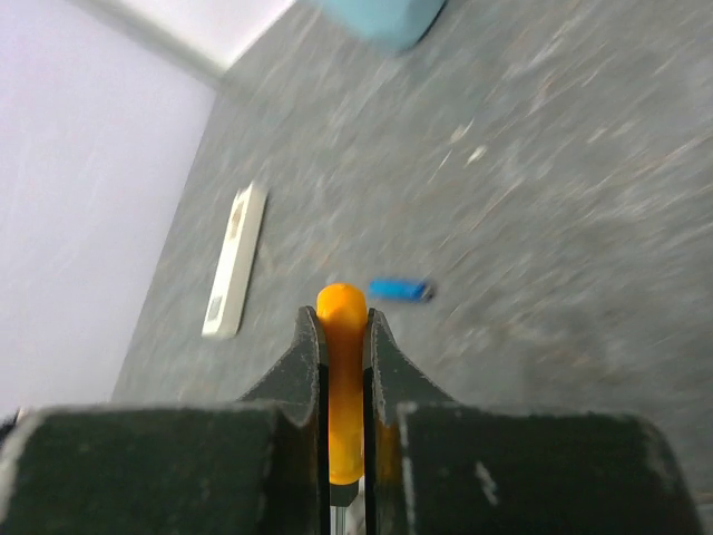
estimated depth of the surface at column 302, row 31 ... 53.6 centimeters
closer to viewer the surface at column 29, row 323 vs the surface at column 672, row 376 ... The surface at column 672, row 376
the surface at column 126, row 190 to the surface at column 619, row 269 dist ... 76.8 centimeters
